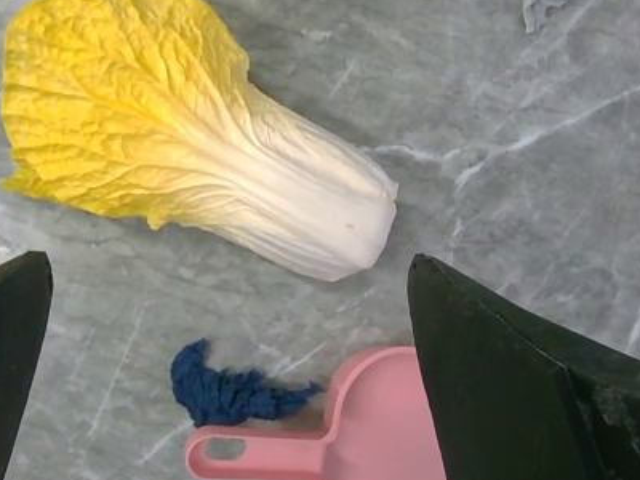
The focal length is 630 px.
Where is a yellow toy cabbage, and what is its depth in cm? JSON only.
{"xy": [135, 116], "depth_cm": 27.9}
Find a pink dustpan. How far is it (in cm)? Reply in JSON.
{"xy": [370, 468], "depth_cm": 38.0}
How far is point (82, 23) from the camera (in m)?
0.27
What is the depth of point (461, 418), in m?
0.11
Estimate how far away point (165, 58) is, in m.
0.28
